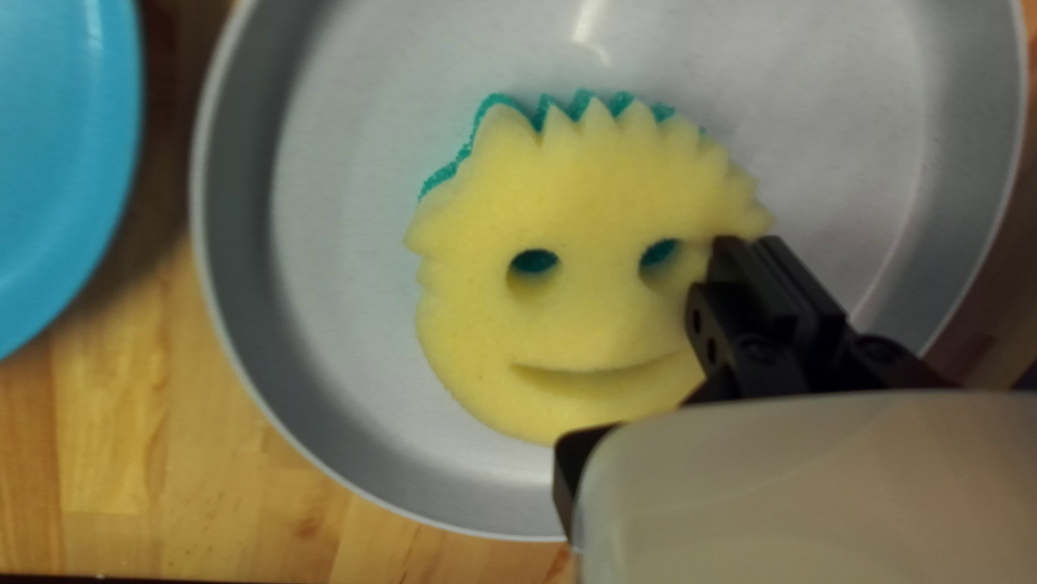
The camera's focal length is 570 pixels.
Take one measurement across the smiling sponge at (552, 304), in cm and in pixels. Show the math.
Real span ≈ 9.9 cm
Opposite edges: (496, 429), (644, 103)
Apparent span = √((644 − 496)² + (429 − 103)²) = 358 px
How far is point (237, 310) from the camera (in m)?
0.166
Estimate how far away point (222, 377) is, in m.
0.201
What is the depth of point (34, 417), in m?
0.196
